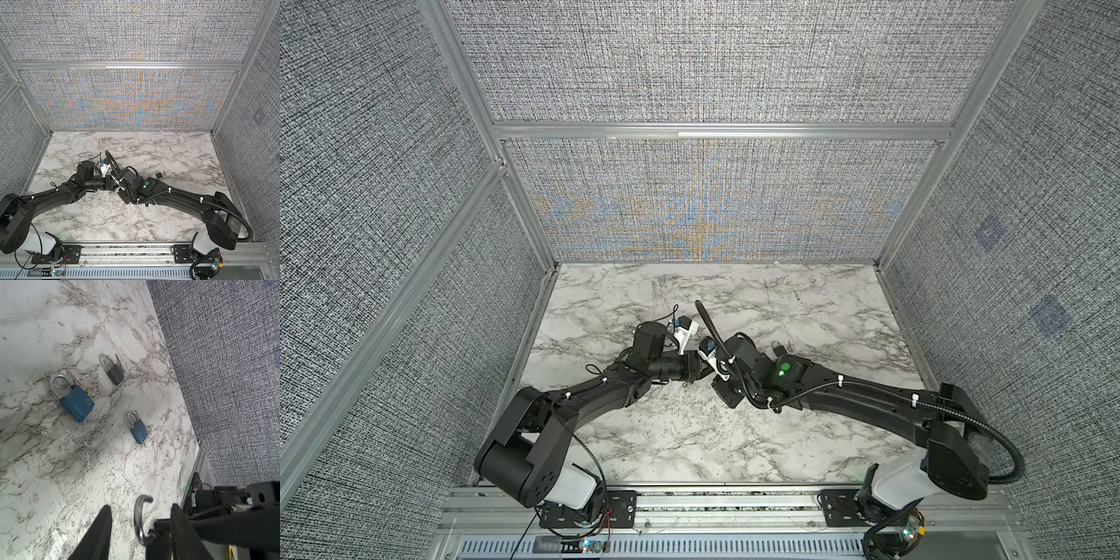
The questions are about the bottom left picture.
Q1. Need to align with the large blue padlock seen at x=76, y=404: what's my horizontal and vertical correction? Answer in a sentence.
A1. The offset is 8.1 centimetres left and 1.7 centimetres up.

Q2. How far forward of the tool tip is the small blue padlock seen at x=138, y=430, along the tool axis? Tell me briefly.
A2. 20.9 centimetres more.

Q3. How much more forward travel do the fingers need to be level with the large blue padlock seen at x=76, y=404? Tell me briefly.
A3. 13.4 centimetres ahead.

